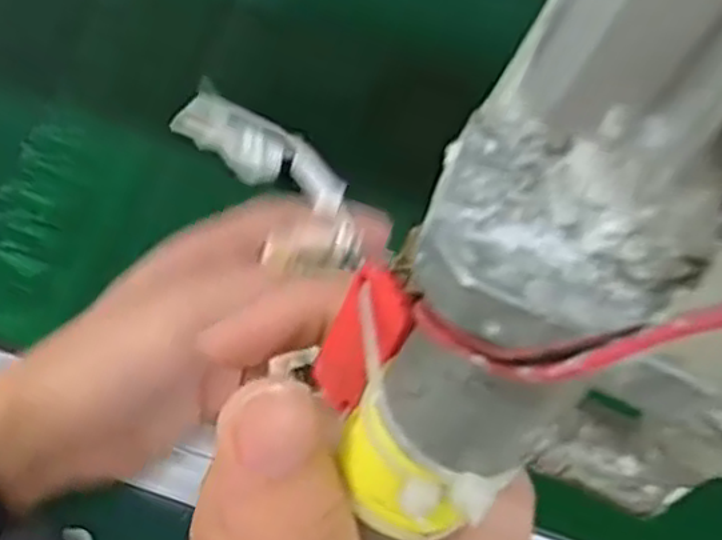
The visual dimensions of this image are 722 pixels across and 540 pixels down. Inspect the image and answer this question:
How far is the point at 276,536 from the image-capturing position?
135 mm

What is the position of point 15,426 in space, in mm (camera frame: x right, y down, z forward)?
(-117, 52, 259)

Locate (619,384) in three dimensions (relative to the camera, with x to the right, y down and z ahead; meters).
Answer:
(0.028, 0.014, 0.103)

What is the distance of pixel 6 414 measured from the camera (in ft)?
0.843

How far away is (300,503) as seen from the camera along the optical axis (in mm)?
136

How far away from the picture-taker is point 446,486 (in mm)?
131

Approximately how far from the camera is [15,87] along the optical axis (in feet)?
1.453

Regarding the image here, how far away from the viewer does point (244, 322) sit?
6.55 inches

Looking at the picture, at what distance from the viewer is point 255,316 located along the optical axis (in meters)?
0.167

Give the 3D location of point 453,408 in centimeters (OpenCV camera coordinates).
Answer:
(1.2, 2.0, 12.3)

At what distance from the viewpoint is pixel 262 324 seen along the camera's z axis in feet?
0.549

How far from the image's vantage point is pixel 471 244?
4.03 inches

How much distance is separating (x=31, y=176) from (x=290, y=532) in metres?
0.338
